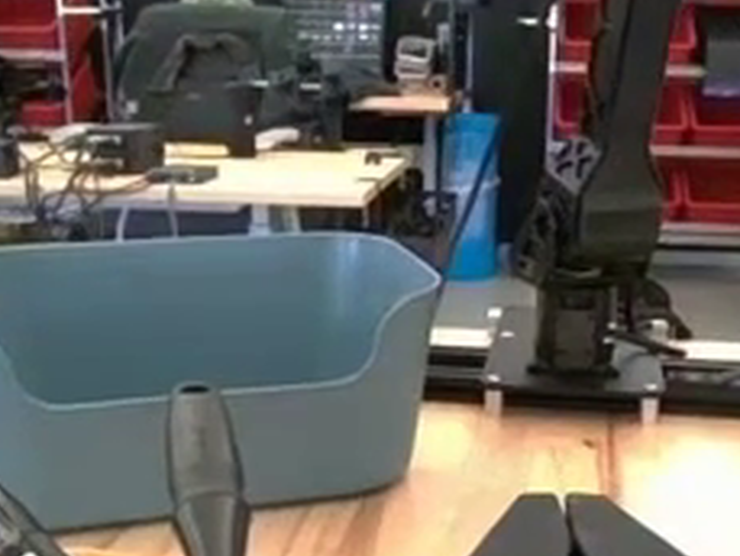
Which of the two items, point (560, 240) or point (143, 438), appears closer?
point (143, 438)

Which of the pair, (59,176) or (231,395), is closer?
(231,395)

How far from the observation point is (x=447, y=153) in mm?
3908

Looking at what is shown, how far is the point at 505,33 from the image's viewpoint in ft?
14.53

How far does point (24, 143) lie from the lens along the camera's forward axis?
8.485ft

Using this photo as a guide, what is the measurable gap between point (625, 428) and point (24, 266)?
0.40 metres

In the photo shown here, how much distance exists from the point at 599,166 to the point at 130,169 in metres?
1.72

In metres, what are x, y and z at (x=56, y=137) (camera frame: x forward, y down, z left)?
(2.640, -0.333, 0.748)

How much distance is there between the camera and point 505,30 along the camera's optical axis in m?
4.43

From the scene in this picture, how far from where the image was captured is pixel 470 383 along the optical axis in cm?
74.6

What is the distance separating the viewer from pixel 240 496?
1.320ft

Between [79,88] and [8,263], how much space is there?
420.5 cm

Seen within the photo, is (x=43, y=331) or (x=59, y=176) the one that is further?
(x=59, y=176)

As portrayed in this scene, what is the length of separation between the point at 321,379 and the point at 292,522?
17.2 centimetres

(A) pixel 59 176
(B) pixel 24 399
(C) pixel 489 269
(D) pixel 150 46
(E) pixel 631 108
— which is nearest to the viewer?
(B) pixel 24 399

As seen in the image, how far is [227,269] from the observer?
70.3 cm

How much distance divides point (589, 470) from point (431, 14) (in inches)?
160.53

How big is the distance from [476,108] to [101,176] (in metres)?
2.51

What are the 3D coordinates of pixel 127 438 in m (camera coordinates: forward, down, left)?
(0.537, 0.082, 0.121)

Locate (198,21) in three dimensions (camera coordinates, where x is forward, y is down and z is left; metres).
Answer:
(3.174, -0.740, 0.488)

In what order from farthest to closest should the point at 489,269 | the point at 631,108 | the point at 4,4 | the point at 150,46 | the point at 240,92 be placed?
the point at 4,4, the point at 489,269, the point at 150,46, the point at 240,92, the point at 631,108

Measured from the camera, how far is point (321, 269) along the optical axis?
0.71 meters

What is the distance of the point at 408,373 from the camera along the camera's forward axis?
578 millimetres
